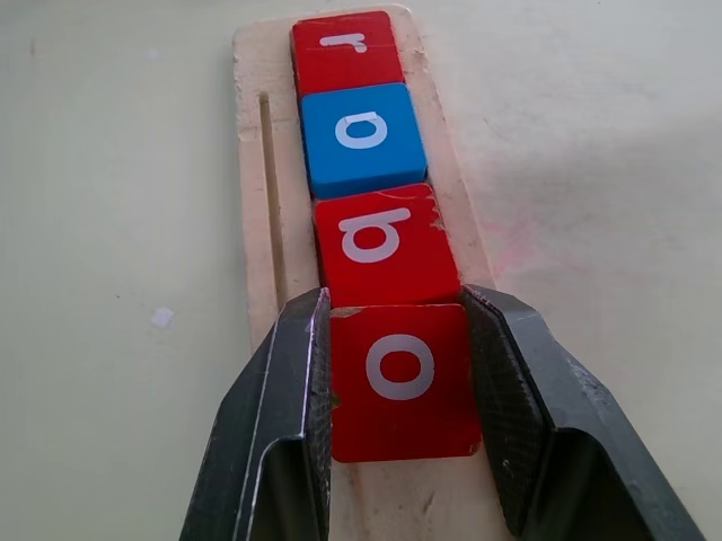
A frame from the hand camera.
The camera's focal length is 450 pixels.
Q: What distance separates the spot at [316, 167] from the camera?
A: 4.7 in
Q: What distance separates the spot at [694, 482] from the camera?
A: 3.7 in
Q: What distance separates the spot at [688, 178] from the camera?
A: 4.9 in
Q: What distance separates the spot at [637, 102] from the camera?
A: 5.3 in
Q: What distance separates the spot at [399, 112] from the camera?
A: 4.9 in
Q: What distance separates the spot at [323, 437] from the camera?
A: 2.8 in
